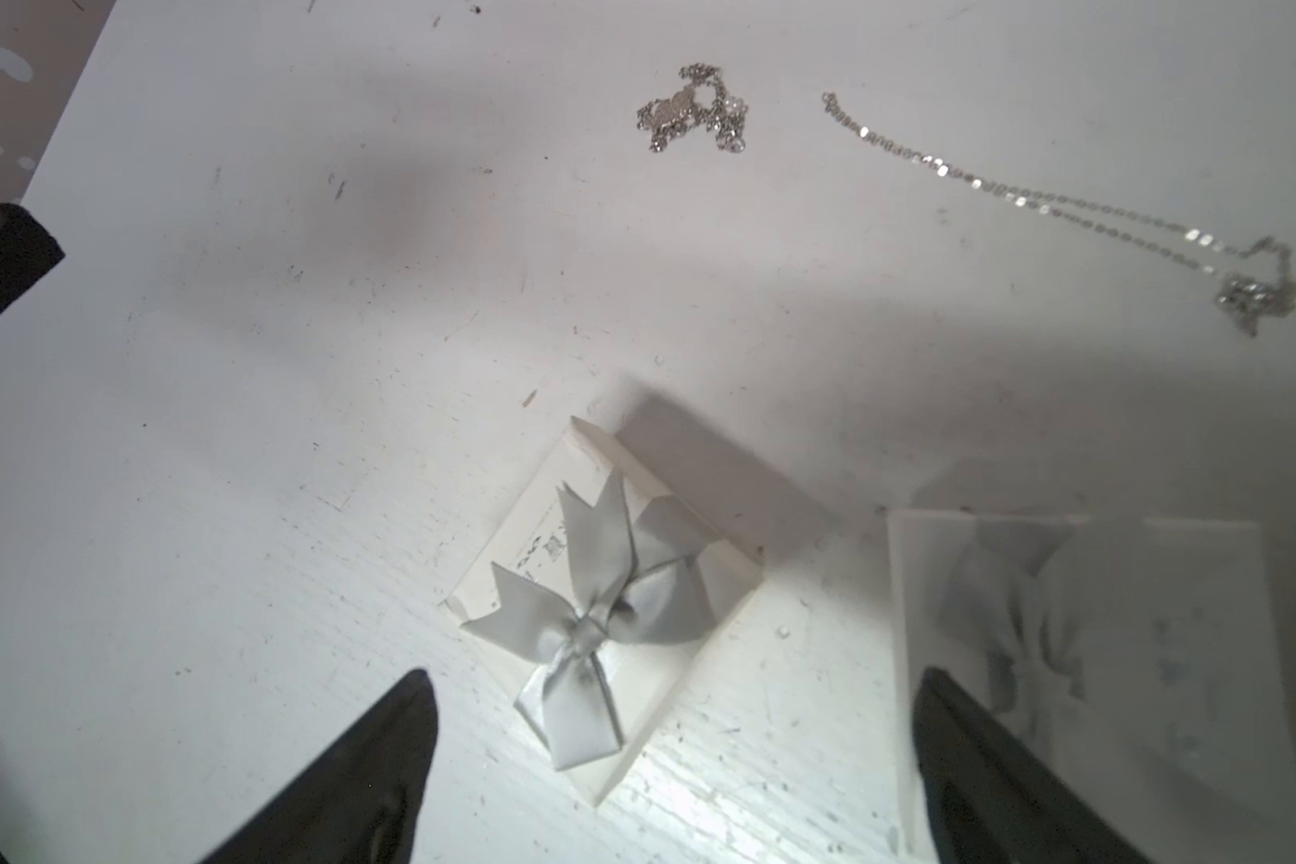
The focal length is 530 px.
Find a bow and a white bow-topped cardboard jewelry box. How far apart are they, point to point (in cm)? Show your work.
Bow: pixel (640, 594), depth ≈ 15.0 cm
White bow-topped cardboard jewelry box: pixel (644, 670), depth ≈ 14.9 cm
Offset across the image ≈ 1.9 cm
Depth offset = 15.0 - 14.9 = 0.1 cm
Total distance = √(offset across the image² + depth offset²) = √(1.9² + 0.1²) = 1.9 cm
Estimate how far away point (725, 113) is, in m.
0.216
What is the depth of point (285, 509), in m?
0.245
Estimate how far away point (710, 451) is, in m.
0.192
